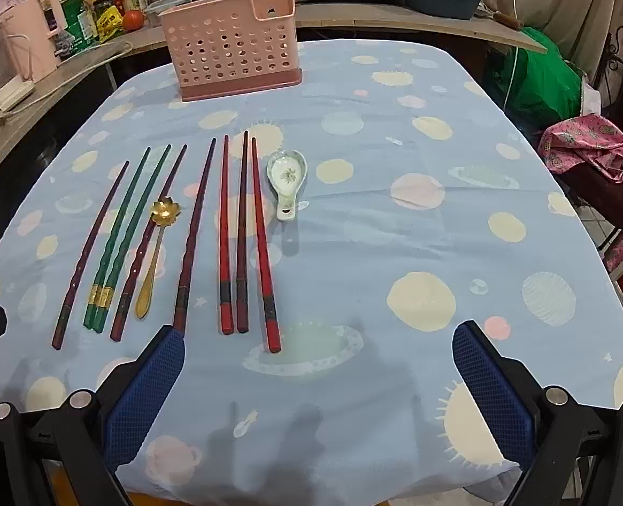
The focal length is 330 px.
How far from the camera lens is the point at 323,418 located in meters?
0.174

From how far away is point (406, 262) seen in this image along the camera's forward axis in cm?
23.4

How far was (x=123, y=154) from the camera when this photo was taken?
364mm

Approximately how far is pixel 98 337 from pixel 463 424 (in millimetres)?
260

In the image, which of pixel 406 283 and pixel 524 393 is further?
pixel 406 283

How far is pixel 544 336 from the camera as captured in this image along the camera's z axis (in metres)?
0.185

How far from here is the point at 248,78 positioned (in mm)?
415

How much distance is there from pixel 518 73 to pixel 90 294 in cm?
105.9

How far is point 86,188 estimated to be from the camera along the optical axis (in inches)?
13.01

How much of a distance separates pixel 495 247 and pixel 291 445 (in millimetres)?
205

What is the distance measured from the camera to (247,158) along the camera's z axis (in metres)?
0.327

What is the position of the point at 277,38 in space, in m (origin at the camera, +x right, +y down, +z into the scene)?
(-0.047, -0.282, 0.371)

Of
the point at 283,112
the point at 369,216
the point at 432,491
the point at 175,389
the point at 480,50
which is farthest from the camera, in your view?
the point at 480,50

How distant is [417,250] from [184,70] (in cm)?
40.8

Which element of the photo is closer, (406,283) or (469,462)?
(469,462)

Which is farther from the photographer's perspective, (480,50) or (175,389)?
(480,50)

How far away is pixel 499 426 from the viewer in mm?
71

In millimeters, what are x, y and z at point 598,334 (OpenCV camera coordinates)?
(216, 66, 176)

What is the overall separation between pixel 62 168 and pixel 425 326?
494 millimetres

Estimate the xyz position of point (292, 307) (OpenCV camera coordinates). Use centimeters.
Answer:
(-1.3, 3.7, 22.1)

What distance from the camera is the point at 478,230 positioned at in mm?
245

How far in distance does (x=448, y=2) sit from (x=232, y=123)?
0.651 metres

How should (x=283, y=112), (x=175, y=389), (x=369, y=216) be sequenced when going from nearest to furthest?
(x=175, y=389), (x=369, y=216), (x=283, y=112)
